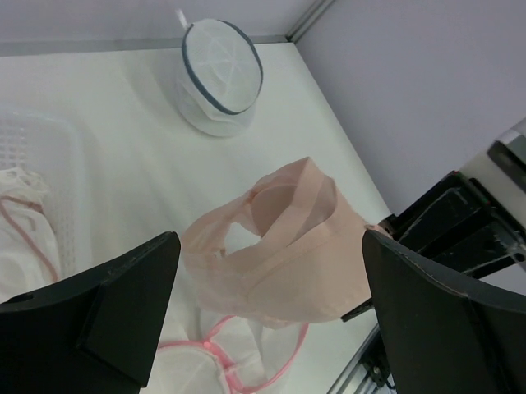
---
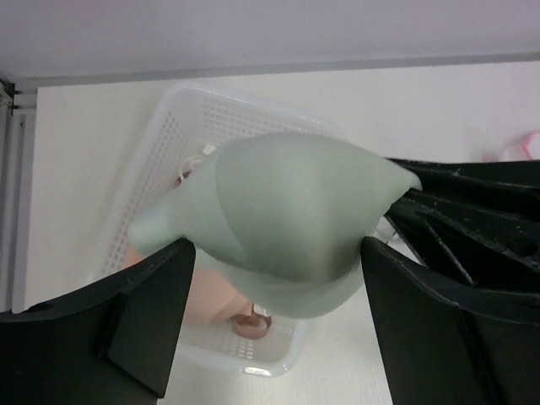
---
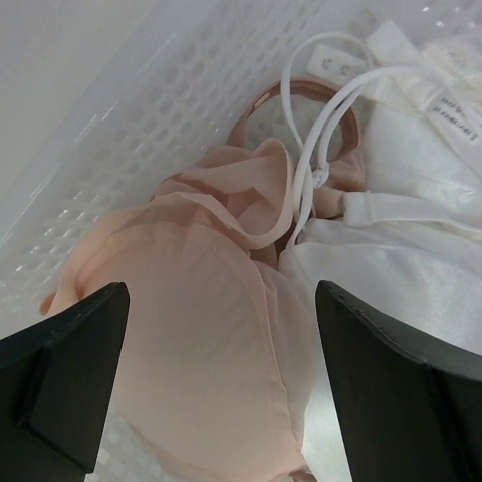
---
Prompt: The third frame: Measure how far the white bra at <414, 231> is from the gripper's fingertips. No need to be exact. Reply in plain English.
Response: Distance from the claw tips to the white bra at <414, 231> is estimated at 0.11 meters.

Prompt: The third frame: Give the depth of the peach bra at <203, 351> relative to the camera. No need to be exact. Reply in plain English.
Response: The picture puts the peach bra at <203, 351> at a depth of 0.17 meters.

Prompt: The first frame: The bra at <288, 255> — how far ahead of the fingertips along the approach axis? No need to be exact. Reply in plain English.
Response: The along-axis distance from the fingertips to the bra at <288, 255> works out to 0.03 meters.

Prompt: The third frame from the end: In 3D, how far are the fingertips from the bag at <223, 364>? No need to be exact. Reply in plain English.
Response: The Euclidean distance from the gripper fingertips to the bag at <223, 364> is 0.37 meters.

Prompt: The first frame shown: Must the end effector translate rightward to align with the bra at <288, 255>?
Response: yes

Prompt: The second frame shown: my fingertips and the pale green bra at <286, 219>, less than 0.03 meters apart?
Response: yes

